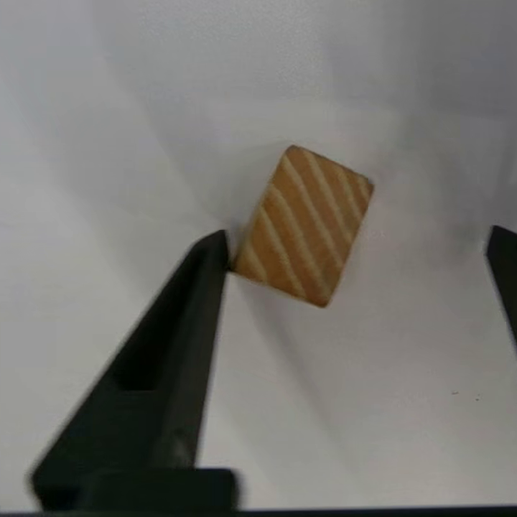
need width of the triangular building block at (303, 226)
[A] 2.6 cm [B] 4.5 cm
A
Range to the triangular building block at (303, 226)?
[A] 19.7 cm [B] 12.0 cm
B
